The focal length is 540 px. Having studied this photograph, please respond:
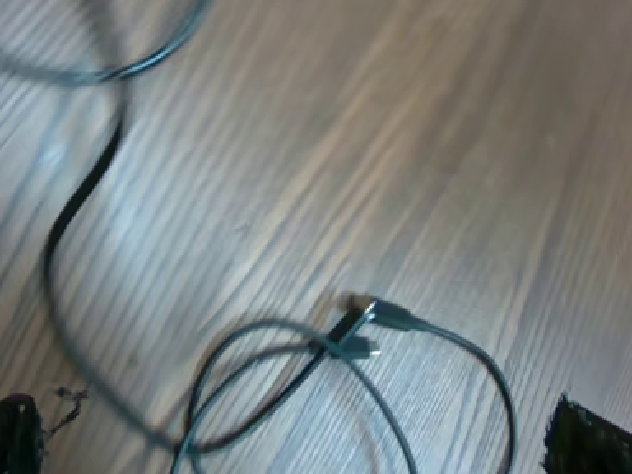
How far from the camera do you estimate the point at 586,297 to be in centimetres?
37.7

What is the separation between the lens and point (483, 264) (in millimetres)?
341

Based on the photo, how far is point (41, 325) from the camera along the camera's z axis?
0.789 feet

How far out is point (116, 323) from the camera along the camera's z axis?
0.831ft

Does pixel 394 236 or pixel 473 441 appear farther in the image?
pixel 473 441

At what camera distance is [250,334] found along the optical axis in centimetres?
28.0

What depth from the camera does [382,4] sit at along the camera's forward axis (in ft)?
1.03

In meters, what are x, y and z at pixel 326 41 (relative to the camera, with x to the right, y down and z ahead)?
(0.006, -0.109, 0.300)

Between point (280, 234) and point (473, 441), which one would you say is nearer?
point (280, 234)

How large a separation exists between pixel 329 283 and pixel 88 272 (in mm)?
125

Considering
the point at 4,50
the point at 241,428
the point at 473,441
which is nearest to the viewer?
the point at 4,50

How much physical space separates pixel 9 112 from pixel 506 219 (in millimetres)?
288

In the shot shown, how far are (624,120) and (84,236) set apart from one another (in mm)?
374

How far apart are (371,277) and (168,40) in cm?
16.7

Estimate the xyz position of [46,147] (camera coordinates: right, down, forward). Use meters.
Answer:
(-0.124, -0.041, 0.242)

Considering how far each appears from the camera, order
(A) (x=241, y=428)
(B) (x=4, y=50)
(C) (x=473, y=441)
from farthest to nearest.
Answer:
(C) (x=473, y=441) → (A) (x=241, y=428) → (B) (x=4, y=50)

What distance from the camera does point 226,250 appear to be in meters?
0.28

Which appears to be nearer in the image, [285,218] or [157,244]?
[157,244]

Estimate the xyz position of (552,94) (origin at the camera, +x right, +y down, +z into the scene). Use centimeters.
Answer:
(16.0, -9.7, 36.7)

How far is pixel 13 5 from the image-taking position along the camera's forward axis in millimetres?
238

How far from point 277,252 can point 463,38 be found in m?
0.18

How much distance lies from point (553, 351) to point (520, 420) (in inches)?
2.04

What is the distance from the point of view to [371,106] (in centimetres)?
31.0
